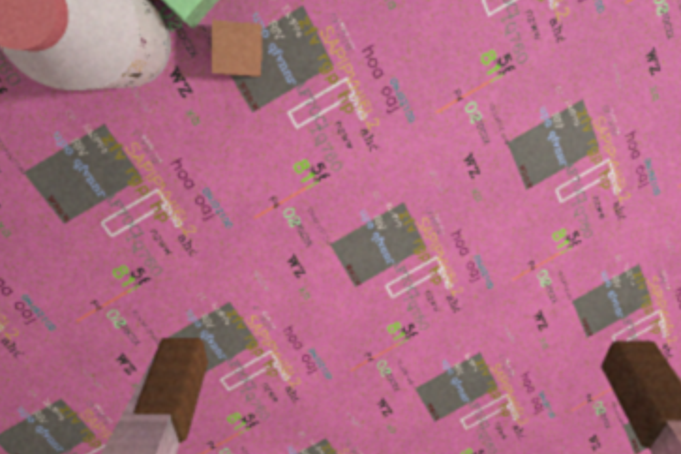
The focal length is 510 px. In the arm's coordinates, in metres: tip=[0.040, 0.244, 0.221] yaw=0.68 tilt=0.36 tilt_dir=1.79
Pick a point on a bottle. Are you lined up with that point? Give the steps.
Bottle: at (75, 21)
Where the gripper would land: (289, 144)
Offset right in the picture: about -0.092 m
Offset up in the picture: about 0.067 m
Picture right, in the arm's axes = (cos(yaw), sin(yaw)) = (cos(0.68), sin(0.68)) = (0.778, 0.629)
Picture up, in the arm's axes = (-sin(yaw), cos(yaw)) = (-0.629, 0.778)
Move = offset right * picture right + offset up * picture up = -0.092 * (0.778, 0.629) + 0.067 * (-0.629, 0.778) = (-0.114, -0.006) m
Target = tip + move = (0.040, 0.244) + (-0.114, -0.006) = (-0.074, 0.238) m
Length of the move = sqrt((-0.114)^2 + (-0.006)^2) = 0.114 m
Lined up (within 0.02 m)? 0.114 >= 0.02, so no
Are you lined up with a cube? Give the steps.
Cube: at (237, 47)
Where the gripper would land: (289, 144)
Offset right in the picture: about -0.032 m
Offset up in the picture: about 0.063 m
Picture right, in the arm's axes = (cos(yaw), sin(yaw)) = (cos(0.68), sin(0.68)) = (0.778, 0.629)
Picture up, in the arm's axes = (-sin(yaw), cos(yaw)) = (-0.629, 0.778)
Move = offset right * picture right + offset up * picture up = -0.032 * (0.778, 0.629) + 0.063 * (-0.629, 0.778) = (-0.065, 0.029) m
Target = tip + move = (0.040, 0.244) + (-0.065, 0.029) = (-0.025, 0.273) m
Length of the move = sqrt((-0.065)^2 + 0.029^2) = 0.071 m
Lined up (within 0.02 m)? 0.071 >= 0.02, so no
